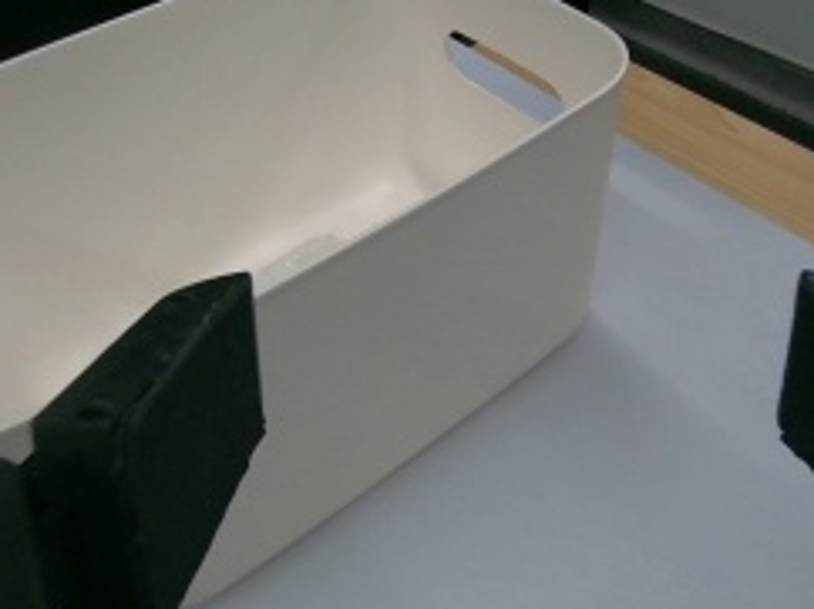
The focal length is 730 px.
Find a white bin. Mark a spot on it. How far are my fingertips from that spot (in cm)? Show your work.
Where the fingertips would meet: at (517, 311), depth ≈ 11.2 cm
White bin: at (260, 129), depth ≈ 37.7 cm
Forward = object depth − fingertip depth = 37.7 − 11.2 = 26.5 cm
Right of the fingertips ≈ -11.1 cm
Down from the fingertips ≈ -7.8 cm
Straight-line distance = √(forward² + right² + down²) = √(26.5² + (-11.1)² + (-7.8)²) = 29.8 cm
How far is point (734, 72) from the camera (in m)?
1.488
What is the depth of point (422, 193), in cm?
43.6
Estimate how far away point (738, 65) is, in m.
1.489
